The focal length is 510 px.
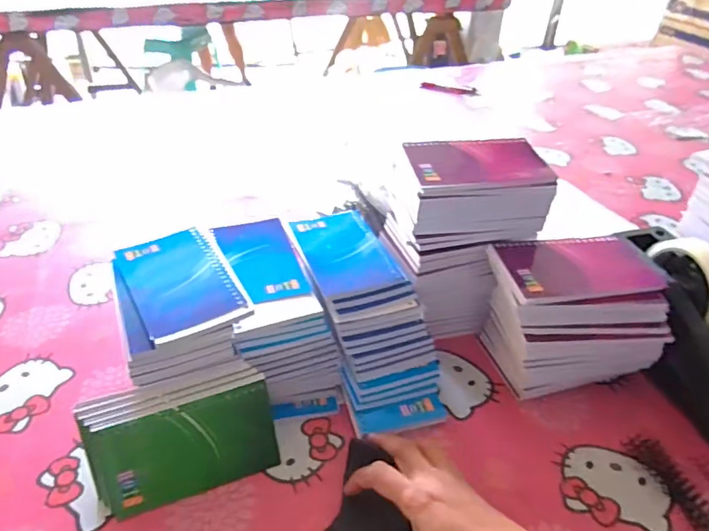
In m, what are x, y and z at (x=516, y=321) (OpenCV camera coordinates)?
(0.142, 0.049, 0.464)

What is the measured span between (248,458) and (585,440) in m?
0.294

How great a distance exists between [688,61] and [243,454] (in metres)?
1.646

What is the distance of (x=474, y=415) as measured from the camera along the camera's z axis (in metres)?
0.481

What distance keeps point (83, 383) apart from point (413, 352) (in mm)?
317

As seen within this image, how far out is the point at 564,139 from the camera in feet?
3.234

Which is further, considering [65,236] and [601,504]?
[65,236]

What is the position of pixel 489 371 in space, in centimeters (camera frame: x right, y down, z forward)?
(13.3, 10.5, 52.0)

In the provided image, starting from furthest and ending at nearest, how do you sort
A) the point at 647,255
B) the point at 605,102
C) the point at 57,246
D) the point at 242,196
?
the point at 605,102, the point at 242,196, the point at 57,246, the point at 647,255

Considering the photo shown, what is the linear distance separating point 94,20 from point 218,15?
435 millimetres

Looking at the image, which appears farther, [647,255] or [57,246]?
[57,246]

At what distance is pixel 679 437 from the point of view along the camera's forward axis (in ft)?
1.555

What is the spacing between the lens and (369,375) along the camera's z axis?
46.9cm

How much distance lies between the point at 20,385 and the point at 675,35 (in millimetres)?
2751

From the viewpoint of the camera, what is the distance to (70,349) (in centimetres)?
51.5

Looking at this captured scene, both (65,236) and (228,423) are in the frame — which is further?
(65,236)

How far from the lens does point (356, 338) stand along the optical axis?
46.5 centimetres

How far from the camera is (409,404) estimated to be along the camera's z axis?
0.478 metres

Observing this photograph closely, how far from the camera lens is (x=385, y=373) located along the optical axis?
0.476 metres

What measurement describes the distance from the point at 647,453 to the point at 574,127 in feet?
2.460

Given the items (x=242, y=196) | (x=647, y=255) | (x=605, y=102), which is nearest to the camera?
(x=647, y=255)

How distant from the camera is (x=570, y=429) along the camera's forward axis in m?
0.476

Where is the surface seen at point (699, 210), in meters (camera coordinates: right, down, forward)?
(0.352, -0.057, 0.543)
